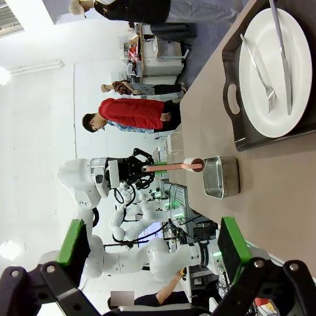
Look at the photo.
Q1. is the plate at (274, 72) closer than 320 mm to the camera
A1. no

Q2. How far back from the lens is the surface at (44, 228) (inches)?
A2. Close to 185.6 in.

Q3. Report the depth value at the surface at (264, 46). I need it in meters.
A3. Somewhere near 0.423 m.

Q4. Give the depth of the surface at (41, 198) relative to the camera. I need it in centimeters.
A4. Its depth is about 478.5 cm.

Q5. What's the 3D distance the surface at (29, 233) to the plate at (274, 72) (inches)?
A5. 217.6 in or so.

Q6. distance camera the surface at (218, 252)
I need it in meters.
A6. 1.050 m or so.

